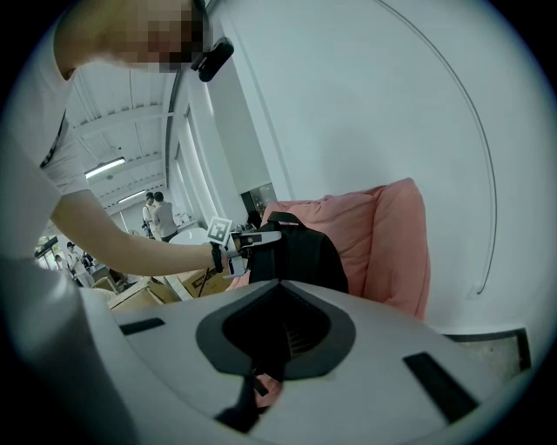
(1) is pixel (262, 117) nearer to camera compared to pixel (191, 293)
Solution: yes
(2) Checking: how far is pixel (177, 151) from my camera right now in centimetres? A rough figure will do.
Solution: 269
(3) What's the depth of pixel (299, 149) in this frame in centimetres? A rough figure will do.
Solution: 52
(4) Estimate the camera's range to pixel (212, 186). (in centimetres) A rough figure will do.
Solution: 124
